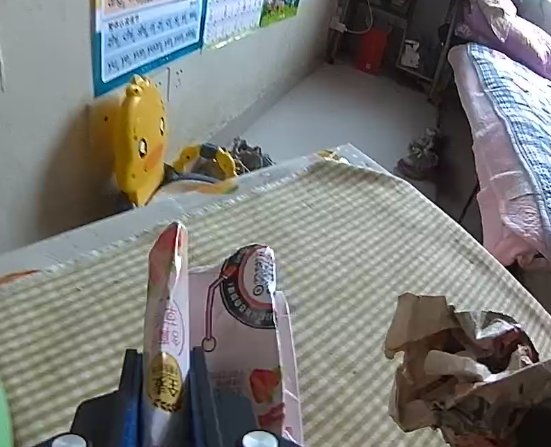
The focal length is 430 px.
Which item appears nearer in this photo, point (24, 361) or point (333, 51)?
point (24, 361)

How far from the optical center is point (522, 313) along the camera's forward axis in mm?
439

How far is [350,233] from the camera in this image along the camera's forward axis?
461 millimetres

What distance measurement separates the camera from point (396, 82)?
7.968ft

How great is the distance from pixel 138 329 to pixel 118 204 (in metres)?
0.565

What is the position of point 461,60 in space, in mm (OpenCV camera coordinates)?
(852, -702, 1666)

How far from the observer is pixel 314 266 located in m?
0.408

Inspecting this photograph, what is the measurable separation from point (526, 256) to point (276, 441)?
60.3 cm

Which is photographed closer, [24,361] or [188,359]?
[188,359]

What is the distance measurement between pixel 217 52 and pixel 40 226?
67.2 centimetres

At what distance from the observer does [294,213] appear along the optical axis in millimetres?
462

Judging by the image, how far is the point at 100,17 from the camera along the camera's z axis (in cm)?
60.9

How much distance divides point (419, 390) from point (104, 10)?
697mm

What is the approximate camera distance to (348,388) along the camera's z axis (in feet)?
1.035

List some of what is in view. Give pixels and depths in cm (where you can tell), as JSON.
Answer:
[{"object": "bed", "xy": [538, 145]}, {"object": "flattened pink milk carton", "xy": [225, 347], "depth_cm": 12.3}, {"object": "tablecloth", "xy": [364, 263], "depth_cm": 42.9}, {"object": "yellow duck toy", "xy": [142, 145], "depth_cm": 73.5}]

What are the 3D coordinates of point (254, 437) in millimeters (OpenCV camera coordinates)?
(-2, 42, 78)

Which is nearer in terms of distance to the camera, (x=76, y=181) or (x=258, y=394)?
(x=258, y=394)

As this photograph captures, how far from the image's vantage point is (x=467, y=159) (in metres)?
1.498
